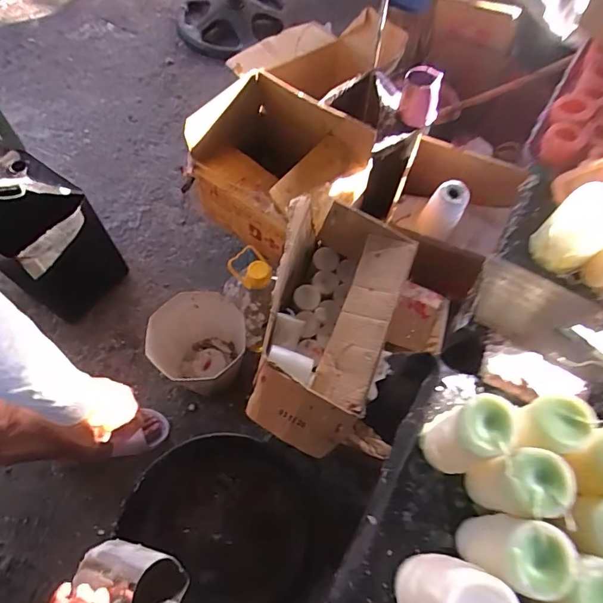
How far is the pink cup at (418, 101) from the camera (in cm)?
115.7
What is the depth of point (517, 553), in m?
0.35
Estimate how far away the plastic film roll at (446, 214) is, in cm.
115.0
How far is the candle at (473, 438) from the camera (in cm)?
42.0
